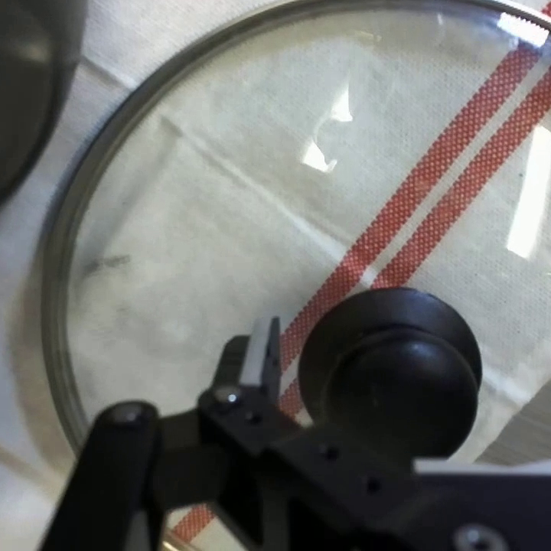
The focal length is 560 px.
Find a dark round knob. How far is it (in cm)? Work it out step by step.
Pixel: (390, 357)
Edge pixels: (314, 328), (476, 409)
Size in the image = √((476 − 314)² + (409 − 328)²) = 181 px
True size ≈ 5.8 cm
Depth = focal length × true size / size in the image = 560 × 5.8 / 181 = 17.9 cm
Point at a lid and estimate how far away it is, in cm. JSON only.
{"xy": [370, 144], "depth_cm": 19.8}
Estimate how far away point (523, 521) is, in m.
0.085
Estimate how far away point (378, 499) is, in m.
0.082
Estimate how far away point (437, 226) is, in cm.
20.5
